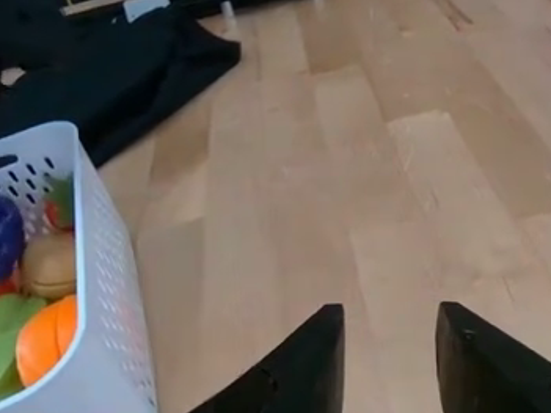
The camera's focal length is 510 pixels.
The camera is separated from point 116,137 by 18.0 inches.
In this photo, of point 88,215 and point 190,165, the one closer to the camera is point 88,215.
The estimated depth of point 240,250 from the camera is 12.9 inches.
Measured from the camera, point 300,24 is 22.1 inches away.
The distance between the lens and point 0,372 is 9.5 inches.
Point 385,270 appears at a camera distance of 11.1 inches.
